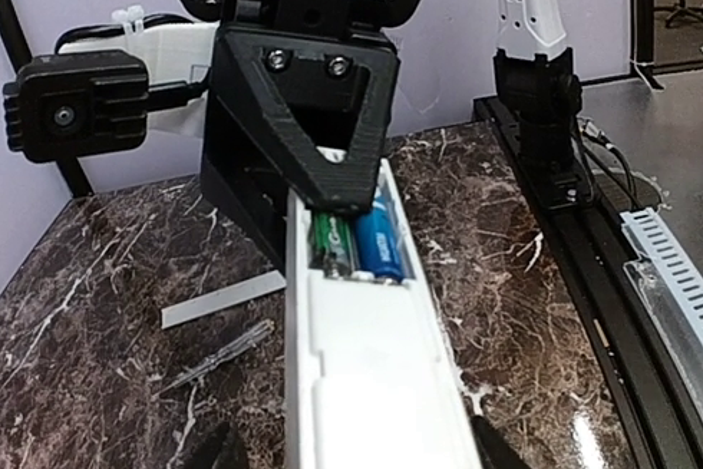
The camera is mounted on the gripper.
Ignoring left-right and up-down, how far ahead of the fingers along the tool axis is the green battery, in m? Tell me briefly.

The green battery: 0.037 metres.

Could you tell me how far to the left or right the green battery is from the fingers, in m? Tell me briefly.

0.005 metres to the left or so.

